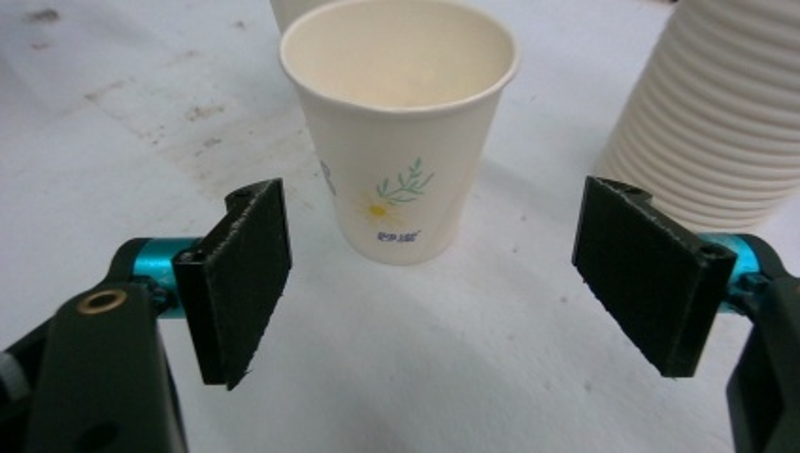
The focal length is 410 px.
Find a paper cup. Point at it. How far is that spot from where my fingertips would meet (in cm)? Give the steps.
Where the fingertips would meet: pixel (432, 249), depth ≈ 11.2 cm
Paper cup: pixel (400, 65), depth ≈ 15.5 cm
Forward = object depth - fingertip depth = 15.5 - 11.2 = 4.3 cm
Right of the fingertips ≈ -0.8 cm
Down from the fingertips ≈ -6.7 cm
Straight-line distance = √(forward² + right² + down²) = √(4.3² + (-0.8)² + (-6.7)²) = 8.0 cm
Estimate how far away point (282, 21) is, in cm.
20.2
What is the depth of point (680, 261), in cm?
7.0
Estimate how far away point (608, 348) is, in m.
0.145
